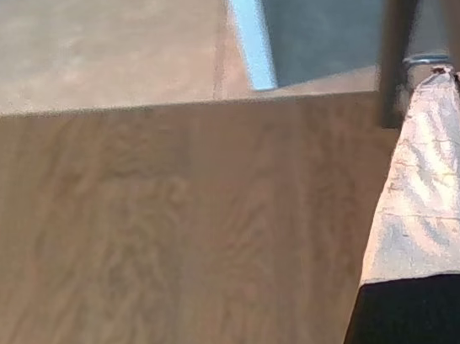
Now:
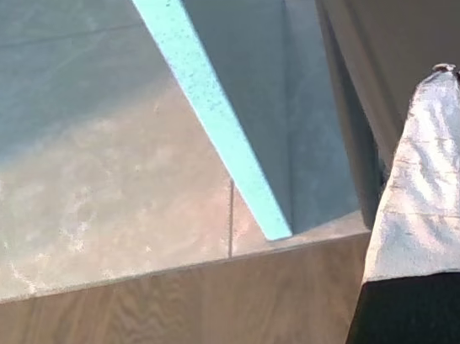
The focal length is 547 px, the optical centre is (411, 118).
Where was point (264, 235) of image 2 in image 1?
[250, 86]
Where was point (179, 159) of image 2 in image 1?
[170, 12]
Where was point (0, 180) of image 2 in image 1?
out of view
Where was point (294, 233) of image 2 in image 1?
[278, 86]
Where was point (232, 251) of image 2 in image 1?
[219, 96]
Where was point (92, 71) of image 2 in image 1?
out of view
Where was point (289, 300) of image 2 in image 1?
[270, 140]
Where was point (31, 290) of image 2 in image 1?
[27, 110]
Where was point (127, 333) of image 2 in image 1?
[120, 153]
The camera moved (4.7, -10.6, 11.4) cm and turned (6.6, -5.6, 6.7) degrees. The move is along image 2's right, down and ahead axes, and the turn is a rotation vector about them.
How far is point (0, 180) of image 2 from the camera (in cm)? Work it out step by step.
Same point in image 1: out of view, so can't triangulate
Depth by eye ≈ 96.6 cm
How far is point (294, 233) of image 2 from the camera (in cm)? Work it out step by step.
Same point in image 1: (278, 86)
Lens distortion: small
Without the rotation = (278, 86) rotated by (-6.6, 5.6, -6.7) degrees = (334, 161)
Shift in y = 161 - 233 = -72 px
Pixels from centre = 161 - 118 = 43 px
Depth = (focal length × move down - pixels from centre × move ahead) / shift = (547 × (-10.6) - 43 × 11.4) / (-72) = (-5798.2 - 490.2) / (-72) = -6288.4 / (-72) = 87.3 cm
